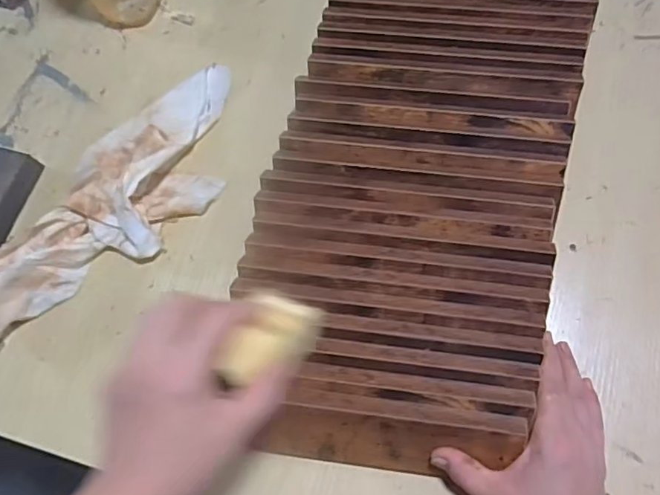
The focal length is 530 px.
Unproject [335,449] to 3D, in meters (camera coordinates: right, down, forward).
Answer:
(0.006, 0.154, 0.413)

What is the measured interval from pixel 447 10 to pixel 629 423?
1.295 ft

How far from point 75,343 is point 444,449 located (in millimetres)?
343

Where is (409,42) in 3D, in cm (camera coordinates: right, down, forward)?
(7.5, -19.1, 48.5)

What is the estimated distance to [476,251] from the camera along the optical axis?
0.413 m

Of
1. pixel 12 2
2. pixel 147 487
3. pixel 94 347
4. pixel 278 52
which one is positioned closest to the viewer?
pixel 147 487

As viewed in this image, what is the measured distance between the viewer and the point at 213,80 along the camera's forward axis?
1.861 ft

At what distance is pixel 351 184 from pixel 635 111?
293 millimetres

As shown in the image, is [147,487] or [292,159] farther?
[292,159]

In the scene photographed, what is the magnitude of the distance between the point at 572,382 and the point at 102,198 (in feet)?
1.455

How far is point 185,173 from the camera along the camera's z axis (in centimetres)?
53.6

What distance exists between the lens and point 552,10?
0.466m

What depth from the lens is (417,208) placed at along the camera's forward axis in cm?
42.9

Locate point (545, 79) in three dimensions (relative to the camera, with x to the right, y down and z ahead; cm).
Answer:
(19.5, -15.1, 45.3)

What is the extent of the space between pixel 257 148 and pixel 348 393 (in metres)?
0.271

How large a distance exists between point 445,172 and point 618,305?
190mm

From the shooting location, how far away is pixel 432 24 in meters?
0.485

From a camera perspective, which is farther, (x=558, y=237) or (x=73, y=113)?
(x=73, y=113)

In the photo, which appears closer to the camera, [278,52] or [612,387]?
[612,387]

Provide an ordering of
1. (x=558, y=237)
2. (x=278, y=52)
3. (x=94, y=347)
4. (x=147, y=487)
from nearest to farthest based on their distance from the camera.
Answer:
(x=147, y=487) < (x=558, y=237) < (x=94, y=347) < (x=278, y=52)

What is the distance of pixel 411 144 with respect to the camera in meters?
0.448

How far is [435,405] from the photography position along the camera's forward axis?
0.379 metres

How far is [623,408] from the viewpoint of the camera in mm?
403
